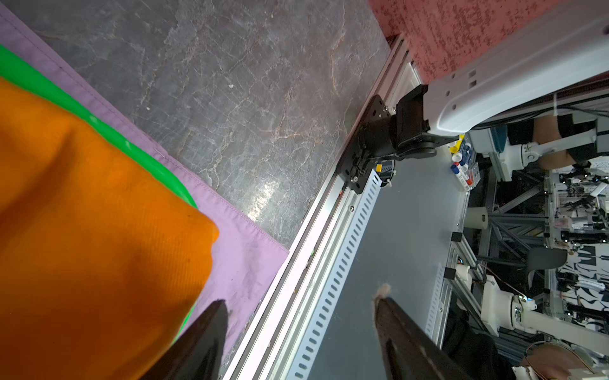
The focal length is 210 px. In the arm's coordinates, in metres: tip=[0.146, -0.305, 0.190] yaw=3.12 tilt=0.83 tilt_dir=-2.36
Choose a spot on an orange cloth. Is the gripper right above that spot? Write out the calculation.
Orange cloth: at (81, 231)
Where the gripper would land: (206, 248)
Error right in the image ≈ -0.079 m
Error up in the image ≈ 0.033 m
Image right, in the arm's axes = (cos(yaw), sin(yaw)) = (cos(3.12), sin(3.12)) = (-1.000, 0.022)
Image up, in the arm's axes = (-sin(yaw), cos(yaw)) = (-0.022, -1.000)
Move = error right × image right + error up × image up = -0.079 × (-1.000, 0.022) + 0.033 × (-0.022, -1.000) = (0.078, -0.035) m
Goal = tip + move = (0.146, -0.305) + (0.078, -0.035) = (0.224, -0.340) m
Length of the move = √(0.078² + (-0.035)²) = 0.085 m
Lined up (within 0.02 m)? 0.085 ≥ 0.02, so no
